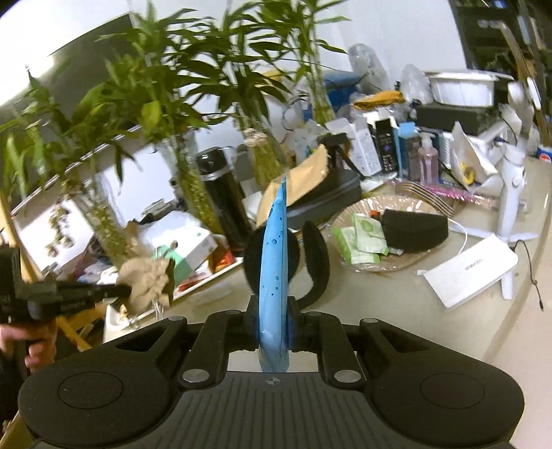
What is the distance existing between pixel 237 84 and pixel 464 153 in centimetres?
59.5

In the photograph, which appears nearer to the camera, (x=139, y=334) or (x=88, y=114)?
(x=139, y=334)

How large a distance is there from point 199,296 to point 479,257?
51.5cm

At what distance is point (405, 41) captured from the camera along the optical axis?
90.5 centimetres

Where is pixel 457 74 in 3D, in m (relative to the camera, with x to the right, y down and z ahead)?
(0.493, -0.442, 0.451)

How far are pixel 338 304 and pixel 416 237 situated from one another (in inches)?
6.88

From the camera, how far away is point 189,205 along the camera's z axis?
25.34 inches

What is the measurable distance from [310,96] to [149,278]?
708 millimetres

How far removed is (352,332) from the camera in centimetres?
8.7

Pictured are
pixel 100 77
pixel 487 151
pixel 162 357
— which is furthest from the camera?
pixel 100 77

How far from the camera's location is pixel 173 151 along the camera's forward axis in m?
0.560

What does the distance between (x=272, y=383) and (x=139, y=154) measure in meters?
1.199

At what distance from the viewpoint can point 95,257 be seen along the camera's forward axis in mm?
803

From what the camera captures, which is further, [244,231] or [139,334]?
[244,231]

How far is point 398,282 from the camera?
38.6 centimetres

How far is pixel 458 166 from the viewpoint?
1.582 feet

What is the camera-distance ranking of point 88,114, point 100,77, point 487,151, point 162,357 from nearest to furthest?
point 162,357
point 88,114
point 487,151
point 100,77

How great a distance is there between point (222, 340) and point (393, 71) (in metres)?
1.570

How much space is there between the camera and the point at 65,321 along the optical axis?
1.945 feet

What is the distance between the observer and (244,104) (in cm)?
62.7

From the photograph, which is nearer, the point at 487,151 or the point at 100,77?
the point at 487,151

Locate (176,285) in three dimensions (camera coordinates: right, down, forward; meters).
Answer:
(-0.196, 0.093, 0.497)

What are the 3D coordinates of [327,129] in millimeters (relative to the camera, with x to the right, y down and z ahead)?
(168, -342, 739)
